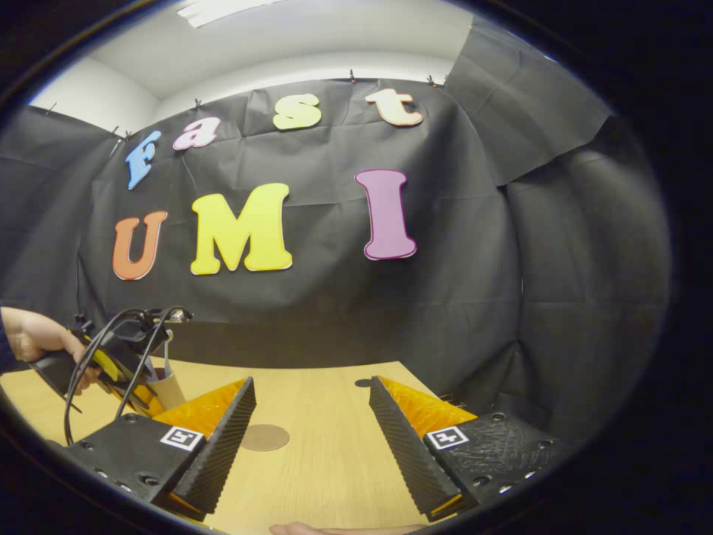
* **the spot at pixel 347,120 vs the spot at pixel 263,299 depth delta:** 5 inches
